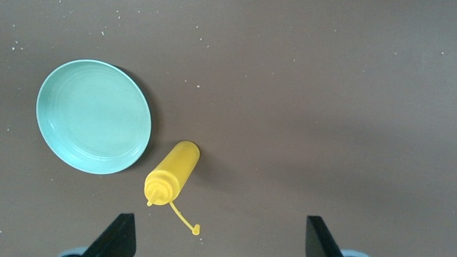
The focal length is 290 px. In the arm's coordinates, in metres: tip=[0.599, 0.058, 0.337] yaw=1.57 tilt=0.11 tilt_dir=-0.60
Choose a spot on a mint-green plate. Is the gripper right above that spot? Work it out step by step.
Mint-green plate: pixel (92, 110)
Spot straight below the gripper: (246, 110)
Error right in the image ≈ -0.267 m
Error up in the image ≈ 0.002 m
Image right, in the arm's axes = (cos(yaw), sin(yaw)) = (cos(1.57), sin(1.57)) = (0.001, 1.000)
Image up, in the arm's axes = (-sin(yaw), cos(yaw)) = (-1.000, 0.001)
Move = error right × image right + error up × image up = -0.267 × (0.001, 1.000) + 0.002 × (-1.000, 0.001) = (-0.002, -0.267) m
Goal = tip + move = (0.599, 0.058) + (-0.002, -0.267) = (0.597, -0.209) m
Length of the move = √((-0.002)² + (-0.267)²) = 0.267 m
Lined up (within 0.02 m)? 0.267 ≥ 0.02, so no
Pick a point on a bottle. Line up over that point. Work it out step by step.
Bottle: pixel (164, 182)
Spot straight below the gripper: (246, 110)
Error right in the image ≈ -0.101 m
Error up in the image ≈ -0.068 m
Image right, in the arm's axes = (cos(yaw), sin(yaw)) = (cos(1.57), sin(1.57)) = (0.001, 1.000)
Image up, in the arm's axes = (-sin(yaw), cos(yaw)) = (-1.000, 0.001)
Move = error right × image right + error up × image up = -0.101 × (0.001, 1.000) + (-0.068) × (-1.000, 0.001) = (0.068, -0.101) m
Goal = tip + move = (0.599, 0.058) + (0.068, -0.101) = (0.667, -0.043) m
Length of the move = √(0.068² + (-0.101)²) = 0.122 m
Lined up before the move (within 0.02 m)? 0.122 ≥ 0.02, so no
